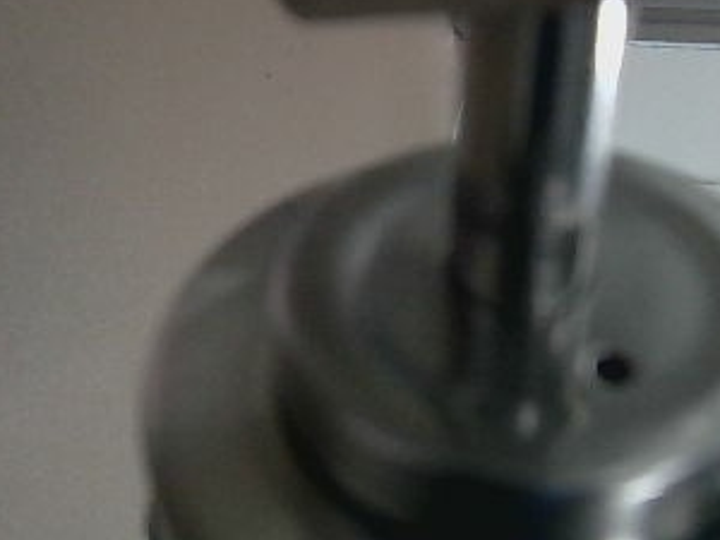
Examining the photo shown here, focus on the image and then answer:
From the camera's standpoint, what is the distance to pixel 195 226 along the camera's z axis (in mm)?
450

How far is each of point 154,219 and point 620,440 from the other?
332 mm

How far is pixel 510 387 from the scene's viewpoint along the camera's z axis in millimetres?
116

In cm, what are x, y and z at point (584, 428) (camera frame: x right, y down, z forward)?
(2.3, 1.6, 11.2)

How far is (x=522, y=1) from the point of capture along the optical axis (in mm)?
104

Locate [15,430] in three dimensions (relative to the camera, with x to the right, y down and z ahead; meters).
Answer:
(-0.115, 0.054, 0.373)

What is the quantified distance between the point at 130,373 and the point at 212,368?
30.5 centimetres

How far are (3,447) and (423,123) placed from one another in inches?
13.32

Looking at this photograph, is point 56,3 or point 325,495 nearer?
point 325,495

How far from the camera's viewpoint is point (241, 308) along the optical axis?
0.440ft

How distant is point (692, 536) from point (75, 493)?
32.7cm

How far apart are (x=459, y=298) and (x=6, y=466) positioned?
0.940 ft

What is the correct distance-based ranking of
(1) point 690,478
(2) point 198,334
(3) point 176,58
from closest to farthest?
(1) point 690,478
(2) point 198,334
(3) point 176,58

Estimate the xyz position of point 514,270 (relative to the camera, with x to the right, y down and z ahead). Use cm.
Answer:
(1.6, 0.0, 11.8)

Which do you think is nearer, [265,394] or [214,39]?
[265,394]

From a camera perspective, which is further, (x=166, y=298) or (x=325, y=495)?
(x=166, y=298)

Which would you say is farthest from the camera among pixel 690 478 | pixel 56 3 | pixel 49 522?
pixel 49 522

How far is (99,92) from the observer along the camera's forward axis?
0.386 meters

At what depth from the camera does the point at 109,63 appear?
1.272 ft

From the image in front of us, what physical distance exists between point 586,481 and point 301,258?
1.66 inches

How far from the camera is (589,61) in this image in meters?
0.107

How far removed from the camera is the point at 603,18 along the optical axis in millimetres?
105

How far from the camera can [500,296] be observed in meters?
0.120
